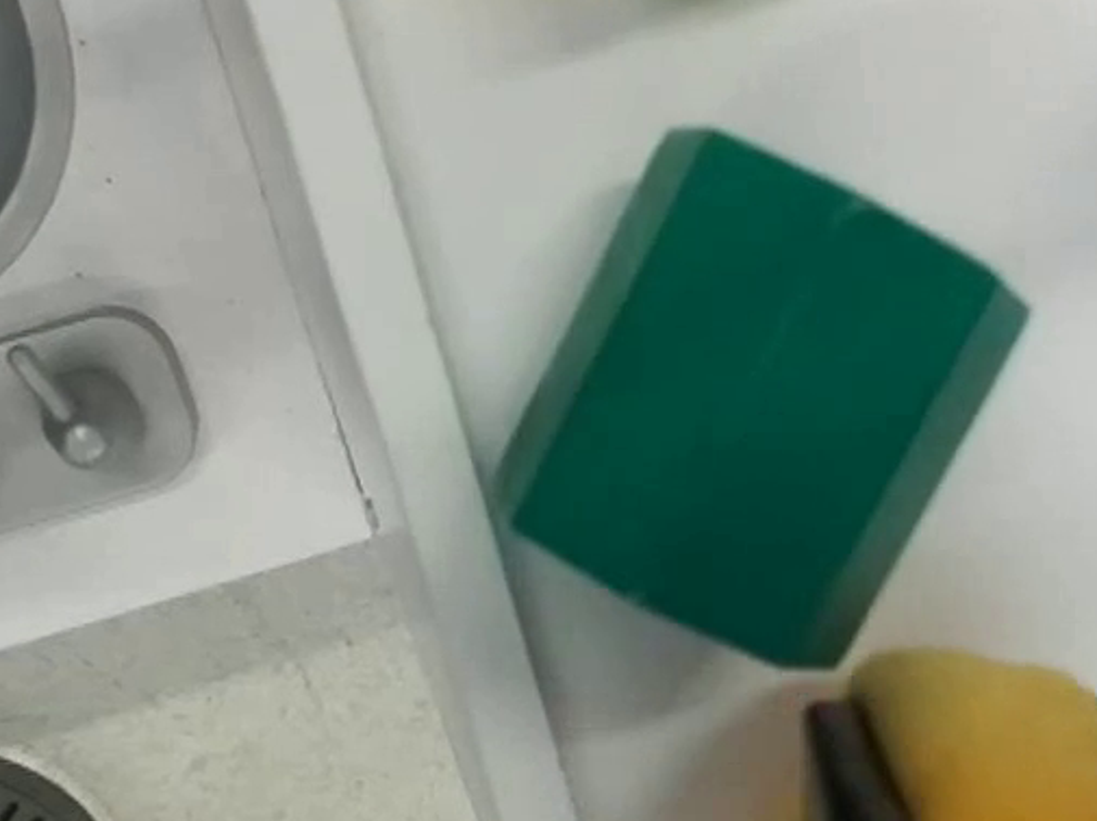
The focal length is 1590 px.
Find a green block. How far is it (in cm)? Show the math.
Position in the image: (793, 333)
Edges: (649, 606), (861, 197)
Size in the image = sqrt((861 - 649)^2 + (606 - 197)^2) = 461 px
Actual size ≈ 4.0 cm
Depth = focal length * actual size / size in the image = 1590 * 4.0 / 461 = 13.8 cm
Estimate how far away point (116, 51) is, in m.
0.468
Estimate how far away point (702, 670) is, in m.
0.179
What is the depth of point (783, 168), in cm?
13.5
